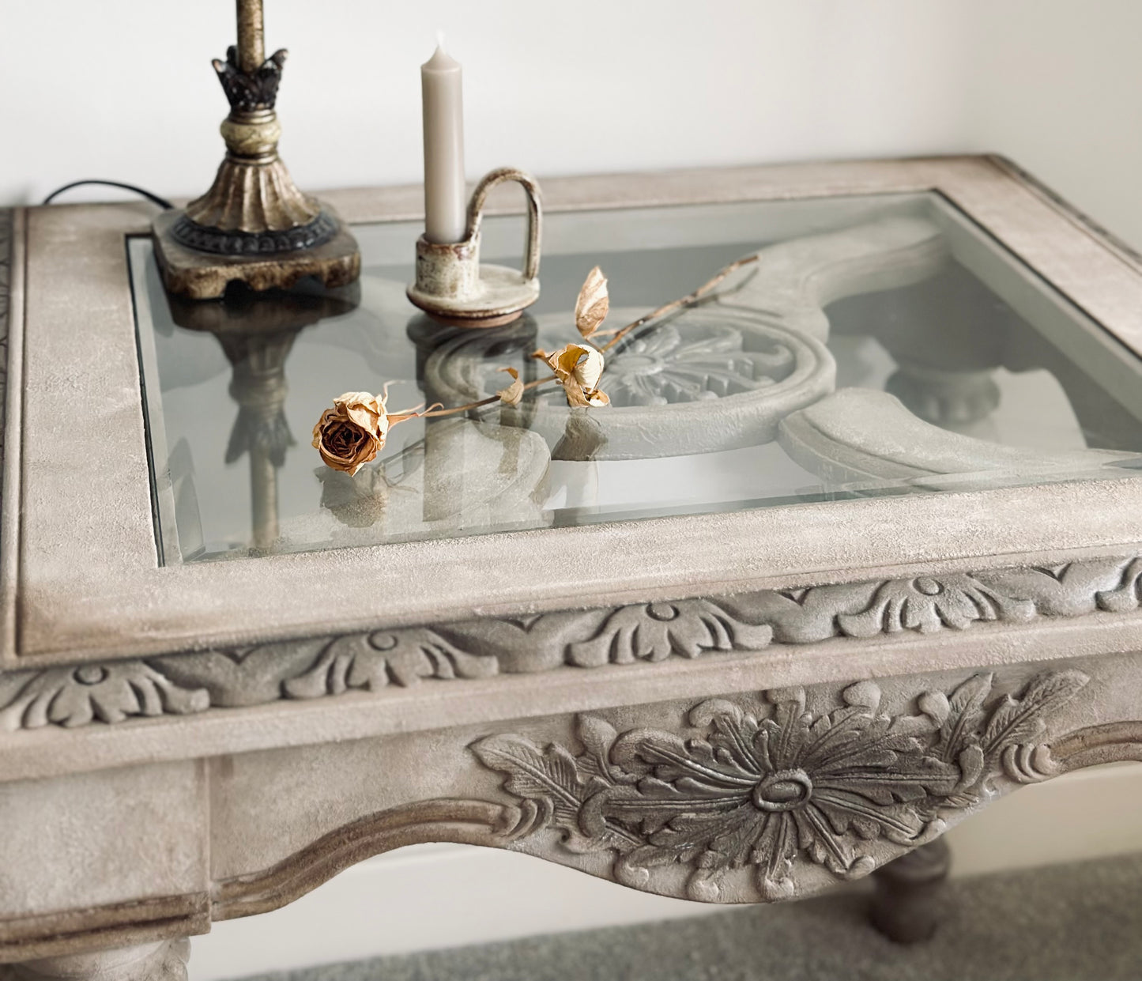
Operator: What's the camera's distance to the carved rosette motif at <782, 780> (cm)? Roughly is fine. Spell it out.
Robot: Ninety-seven centimetres.
Operator: What's the camera's distance to the ceramic candle holder at <473, 279> (cm)? Roughly is fine. Spell it out.
Robot: One hundred sixteen centimetres.
Operator: What's the camera's distance to the dried rose stem at <608, 345> (cm)? Roughly is fine. Spell it out.
Robot: One hundred thirteen centimetres.
Operator: What's the camera's distance to the white candle at <443, 149> (cm)? Roughly is fine. Spell it out.
Robot: One hundred thirteen centimetres.
Operator: What's the camera's distance to the spot at <13, 69> (cm)? Roughly is fine. Spell it out.
Robot: One hundred thirty centimetres.
Operator: What's the camera's distance to the spot at <111, 742> (cm)? Roughly is fine. Spell it out.
Robot: Eighty-seven centimetres.
Operator: please estimate depth for the spot at <267, 252>
(Unit: cm) Roughly is fine. Spell it out.
Robot: One hundred eighteen centimetres.
